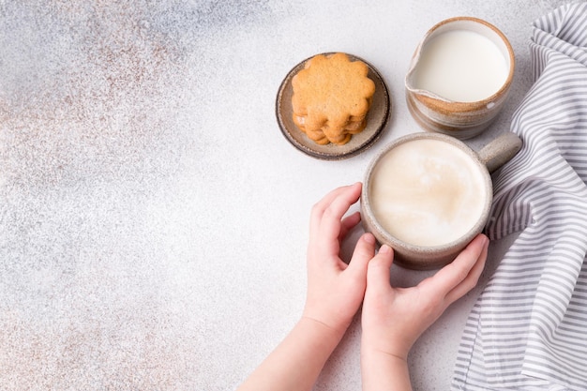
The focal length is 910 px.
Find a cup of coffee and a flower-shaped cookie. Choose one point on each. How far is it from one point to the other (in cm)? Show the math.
Cup of coffee: at (430, 196), depth ≈ 64.4 cm
Flower-shaped cookie: at (332, 97), depth ≈ 69.6 cm
Gap in the image plane ≈ 10.1 cm
Depth gap = 69.6 − 64.4 = 5.2 cm
Total distance = √(gap in the image plane² + depth gap²) = √(10.1² + 5.2²) = 11.4 cm
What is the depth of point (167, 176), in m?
0.74
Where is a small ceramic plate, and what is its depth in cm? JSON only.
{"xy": [331, 148], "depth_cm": 71.8}
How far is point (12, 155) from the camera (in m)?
0.76
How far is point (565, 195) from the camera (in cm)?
65.9
